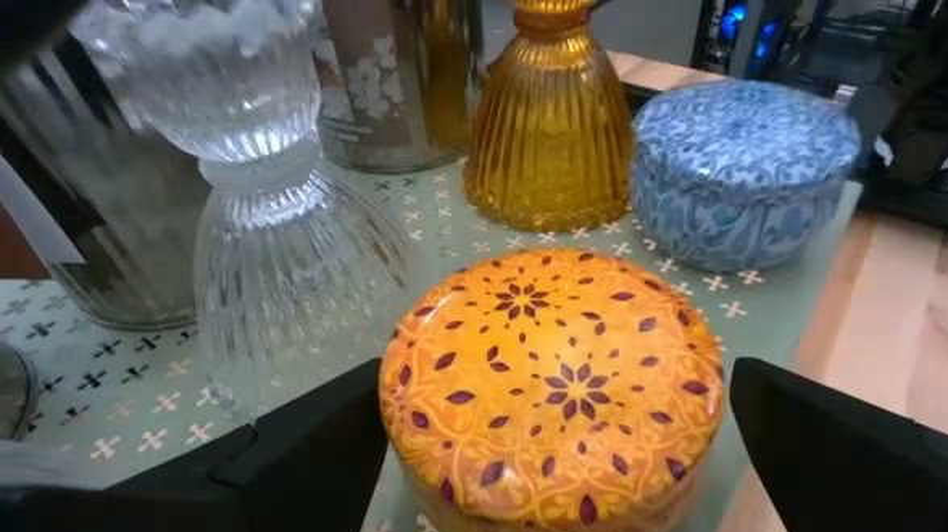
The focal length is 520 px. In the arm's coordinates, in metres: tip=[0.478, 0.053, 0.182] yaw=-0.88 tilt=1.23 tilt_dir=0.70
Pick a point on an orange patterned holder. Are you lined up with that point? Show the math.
Orange patterned holder: at (550, 395)
Where the gripper would land, going straight down: (567, 386)
Offset right in the image ≈ -0.004 m
Offset up in the image ≈ -0.017 m
Image right, in the arm's axes = (cos(yaw), sin(yaw)) = (cos(-0.88), sin(-0.88)) = (0.637, -0.771)
Image up, in the arm's axes = (-sin(yaw), cos(yaw)) = (0.771, 0.637)
Move = offset right × image right + offset up × image up = -0.004 × (0.637, -0.771) + (-0.017) × (0.771, 0.637) = (-0.016, -0.008) m
New position = tip + move = (0.478, 0.053) + (-0.016, -0.008) = (0.462, 0.045) m
Distance to move = √((-0.016)² + (-0.008)²) = 0.018 m
Lined up (within 0.02 m)? 0.018 < 0.02, so yes
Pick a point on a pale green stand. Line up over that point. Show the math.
Pale green stand: at (771, 307)
Where the gripper would land, going straight down: (567, 386)
Offset right in the image ≈ 0.065 m
Offset up in the image ≈ 0.047 m
Image right, in the arm's axes = (cos(yaw), sin(yaw)) = (cos(-0.88), sin(-0.88)) = (0.637, -0.771)
Image up, in the arm's axes = (-sin(yaw), cos(yaw)) = (0.771, 0.637)
Move = offset right × image right + offset up × image up = 0.065 × (0.637, -0.771) + 0.047 × (0.771, 0.637) = (0.078, -0.020) m
New position = tip + move = (0.478, 0.053) + (0.078, -0.020) = (0.556, 0.033) m
Distance to move = √(0.078² + (-0.020)²) = 0.081 m
Lined up already (within 0.02 m)? 0.081 ≥ 0.02, so no
